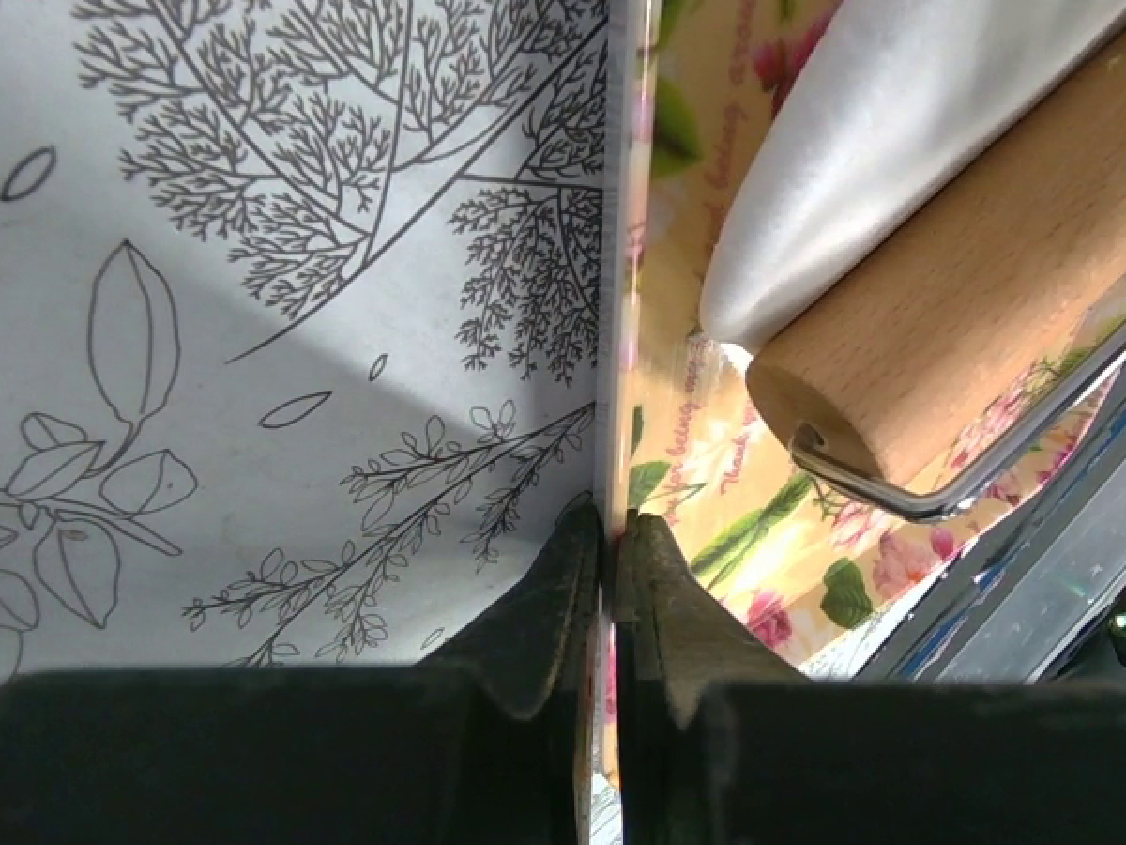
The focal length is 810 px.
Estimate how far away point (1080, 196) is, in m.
0.124
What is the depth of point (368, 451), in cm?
11.0
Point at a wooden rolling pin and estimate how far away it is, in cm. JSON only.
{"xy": [978, 282], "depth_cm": 12.0}
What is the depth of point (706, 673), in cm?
7.7
